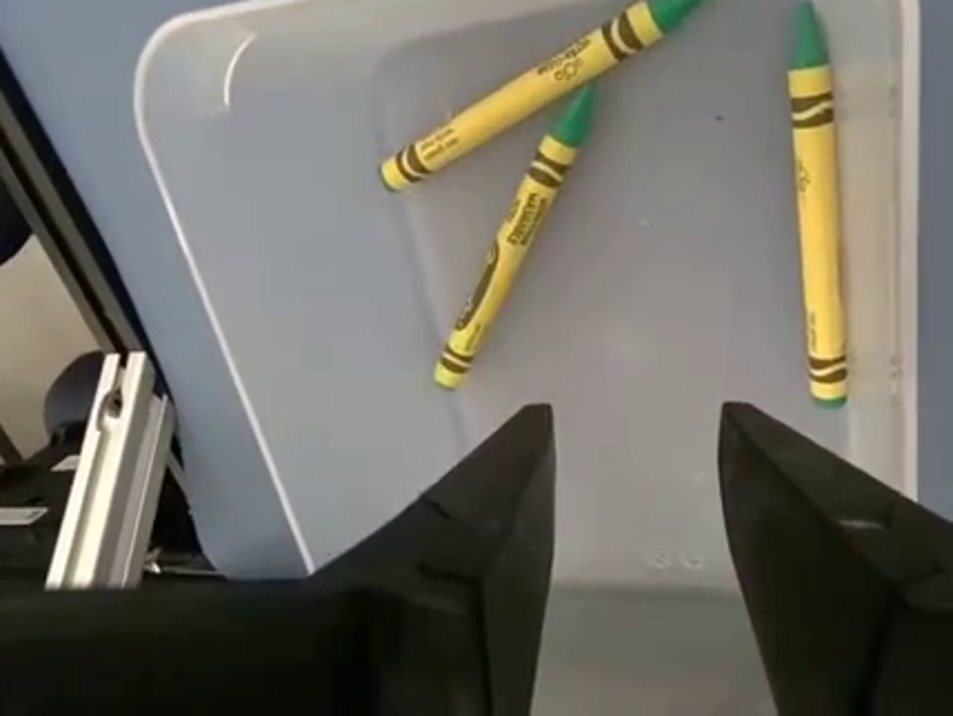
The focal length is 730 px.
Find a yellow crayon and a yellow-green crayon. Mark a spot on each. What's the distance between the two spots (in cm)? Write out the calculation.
Yellow crayon: pixel (809, 72), depth: about 14.4 cm
Yellow-green crayon: pixel (647, 23), depth: about 15.0 cm
Gap across the image: about 3.4 cm
Depth gap = 15.0 - 14.4 = 0.6 cm
Straight-line distance = sqrt(gap across the image^2 + depth gap^2) = sqrt(3.4^2 + 0.6^2) = 3.5 cm
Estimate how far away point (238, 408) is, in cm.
24.9
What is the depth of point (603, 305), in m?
0.19
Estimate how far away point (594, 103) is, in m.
0.17
